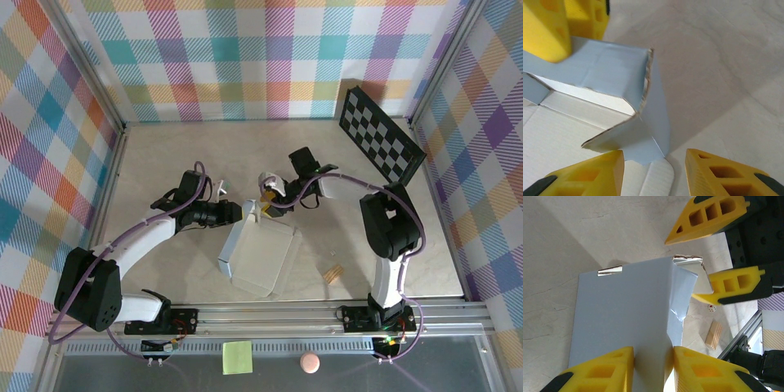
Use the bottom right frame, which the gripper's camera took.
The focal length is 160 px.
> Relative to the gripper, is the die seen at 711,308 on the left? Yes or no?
no
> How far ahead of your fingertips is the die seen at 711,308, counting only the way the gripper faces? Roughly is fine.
0.25 metres
